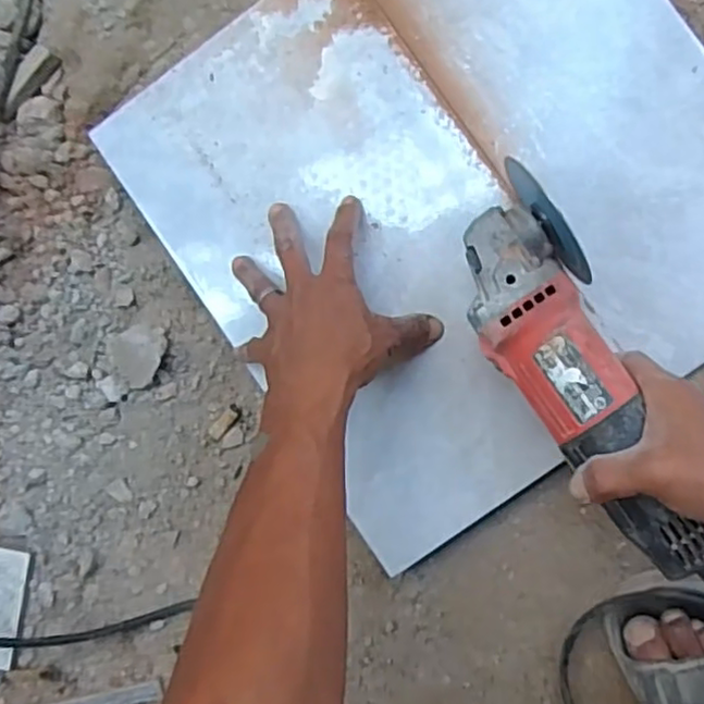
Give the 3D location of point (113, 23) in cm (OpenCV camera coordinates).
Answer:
(-18.3, -26.0, 59.3)

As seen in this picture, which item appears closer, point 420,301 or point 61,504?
point 420,301

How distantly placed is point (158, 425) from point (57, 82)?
28.1cm

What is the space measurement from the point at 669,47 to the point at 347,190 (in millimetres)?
249

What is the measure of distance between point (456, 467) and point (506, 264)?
16.2 centimetres

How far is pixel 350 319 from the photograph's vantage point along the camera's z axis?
1.458ft

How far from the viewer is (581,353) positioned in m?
0.404

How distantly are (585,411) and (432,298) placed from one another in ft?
0.490

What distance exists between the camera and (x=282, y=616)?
11.99 inches

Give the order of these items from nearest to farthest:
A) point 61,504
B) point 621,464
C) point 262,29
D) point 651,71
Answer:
1. point 621,464
2. point 651,71
3. point 262,29
4. point 61,504

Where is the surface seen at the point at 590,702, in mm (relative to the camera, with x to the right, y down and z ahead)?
(176, 257, 516)

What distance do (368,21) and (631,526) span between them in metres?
0.387

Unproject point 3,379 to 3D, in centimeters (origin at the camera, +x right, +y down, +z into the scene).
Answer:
(-26.1, 1.9, 60.6)

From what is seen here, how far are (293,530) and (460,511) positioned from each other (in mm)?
208

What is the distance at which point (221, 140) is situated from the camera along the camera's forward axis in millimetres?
545

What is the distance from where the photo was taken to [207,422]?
0.578 m

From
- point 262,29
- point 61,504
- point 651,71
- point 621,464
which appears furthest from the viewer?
point 61,504

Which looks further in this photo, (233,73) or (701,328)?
(233,73)

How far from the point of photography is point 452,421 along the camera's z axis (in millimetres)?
510

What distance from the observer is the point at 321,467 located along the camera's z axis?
36.1 centimetres

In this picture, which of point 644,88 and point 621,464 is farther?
point 644,88

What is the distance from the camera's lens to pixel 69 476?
23.56 inches

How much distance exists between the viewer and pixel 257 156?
0.539 meters
